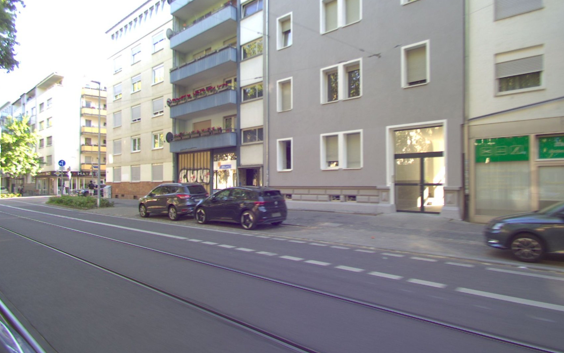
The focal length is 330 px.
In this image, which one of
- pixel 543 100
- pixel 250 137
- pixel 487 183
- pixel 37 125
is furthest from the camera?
pixel 37 125

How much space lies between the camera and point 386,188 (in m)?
14.7

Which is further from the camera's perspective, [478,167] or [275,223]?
[478,167]

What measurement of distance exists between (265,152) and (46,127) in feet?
152

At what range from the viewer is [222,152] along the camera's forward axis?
22.5m

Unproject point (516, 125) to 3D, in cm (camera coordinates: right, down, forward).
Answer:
(837, -176, 1193)

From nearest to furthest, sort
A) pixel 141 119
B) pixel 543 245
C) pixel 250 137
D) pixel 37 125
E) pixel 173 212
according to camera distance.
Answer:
pixel 543 245 → pixel 173 212 → pixel 250 137 → pixel 141 119 → pixel 37 125

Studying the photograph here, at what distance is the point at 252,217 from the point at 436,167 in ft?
44.7

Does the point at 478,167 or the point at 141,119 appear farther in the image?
the point at 141,119

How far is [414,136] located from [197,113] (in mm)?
14704

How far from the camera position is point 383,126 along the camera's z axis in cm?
1491

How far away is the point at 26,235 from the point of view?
33.3 ft

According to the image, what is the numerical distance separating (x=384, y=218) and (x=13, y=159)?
4807cm

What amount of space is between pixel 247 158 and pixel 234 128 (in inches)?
98.6

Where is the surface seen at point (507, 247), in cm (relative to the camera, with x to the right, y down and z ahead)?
(474, 146, 702)

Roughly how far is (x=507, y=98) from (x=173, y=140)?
2111 cm

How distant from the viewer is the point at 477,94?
1271 centimetres

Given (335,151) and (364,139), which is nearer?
(364,139)

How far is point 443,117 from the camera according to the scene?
43.8ft

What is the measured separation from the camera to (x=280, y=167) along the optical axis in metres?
19.1

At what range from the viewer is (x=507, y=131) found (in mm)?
12102

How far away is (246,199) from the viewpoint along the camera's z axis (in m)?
12.0

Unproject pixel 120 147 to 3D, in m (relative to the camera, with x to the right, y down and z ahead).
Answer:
(-16.28, -2.87, 32.81)
